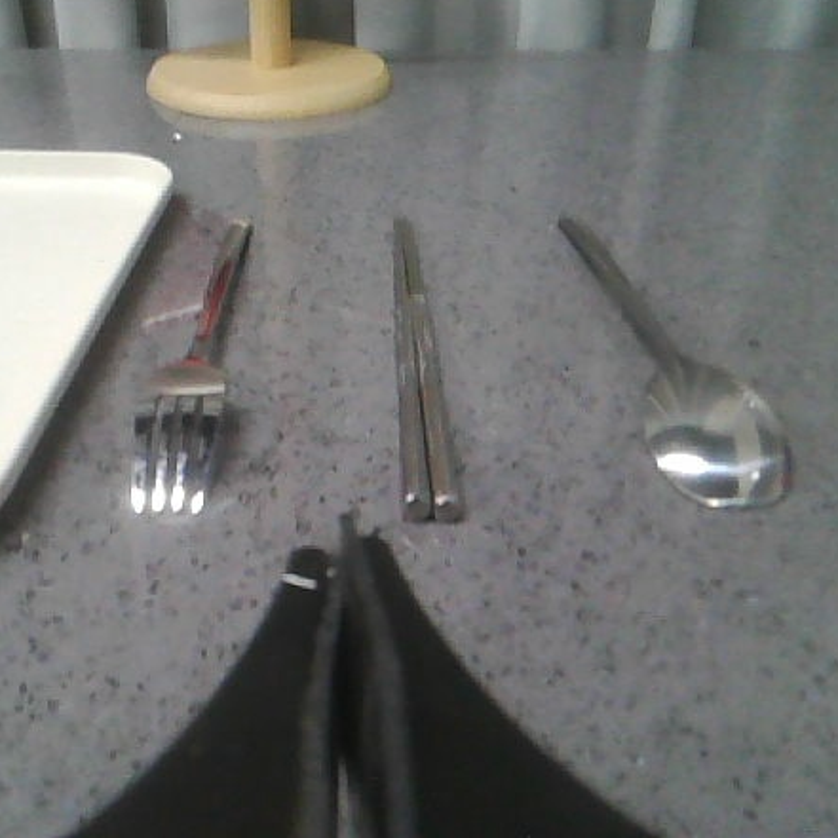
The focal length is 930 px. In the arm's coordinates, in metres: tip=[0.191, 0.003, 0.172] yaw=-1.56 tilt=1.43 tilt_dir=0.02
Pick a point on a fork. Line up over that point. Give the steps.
Fork: pixel (177, 420)
Where the gripper would land: below the image
Error right in the image ≈ -0.048 m
Error up in the image ≈ 0.128 m
Image right, in the arm's axes = (cos(yaw), sin(yaw)) = (cos(-1.56), sin(-1.56)) = (0.011, -1.000)
Image up, in the arm's axes = (-sin(yaw), cos(yaw)) = (1.000, 0.011)
Move = error right × image right + error up × image up = -0.048 × (0.011, -1.000) + 0.128 × (1.000, 0.011) = (0.127, 0.049) m
Goal = tip + move = (0.191, 0.003) + (0.127, 0.049) = (0.318, 0.052) m
Length of the move = √(0.127² + 0.049²) = 0.136 m
Lined up already (within 0.02 m)? 0.136 ≥ 0.02, so no
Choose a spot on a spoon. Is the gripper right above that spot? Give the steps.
Spoon: pixel (715, 438)
Where the gripper would land: below the image
Error right in the image ≈ 0.098 m
Error up in the image ≈ 0.129 m
Image right, in the arm's axes = (cos(yaw), sin(yaw)) = (cos(-1.56), sin(-1.56)) = (0.011, -1.000)
Image up, in the arm's axes = (-sin(yaw), cos(yaw)) = (1.000, 0.011)
Move = error right × image right + error up × image up = 0.098 × (0.011, -1.000) + 0.129 × (1.000, 0.011) = (0.130, -0.097) m
Goal = tip + move = (0.191, 0.003) + (0.130, -0.097) = (0.321, -0.094) m
Length of the move = √(0.130² + (-0.097)²) = 0.162 m
Lined up (within 0.02 m)? 0.162 ≥ 0.02, so no
